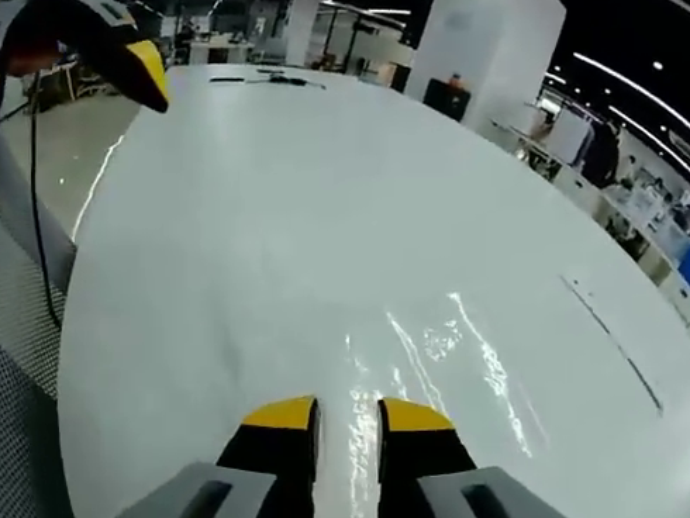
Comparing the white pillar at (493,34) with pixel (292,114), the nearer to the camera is pixel (292,114).
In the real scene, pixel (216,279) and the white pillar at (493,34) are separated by 258.9 centimetres, point to point.
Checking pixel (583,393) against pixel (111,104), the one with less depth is pixel (583,393).
